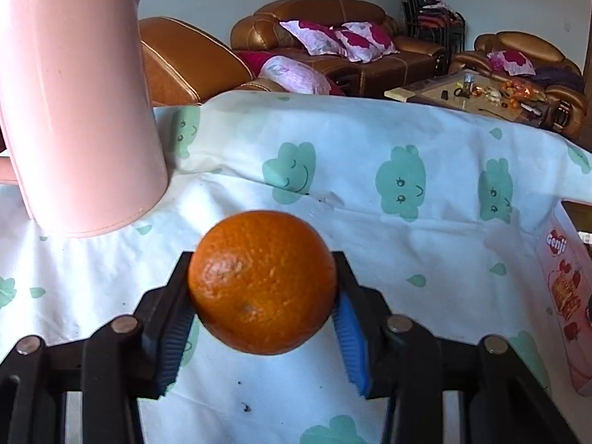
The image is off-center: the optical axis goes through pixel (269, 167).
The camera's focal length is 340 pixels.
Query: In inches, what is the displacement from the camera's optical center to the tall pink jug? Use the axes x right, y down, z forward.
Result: -5.2, -4.0, 6.7
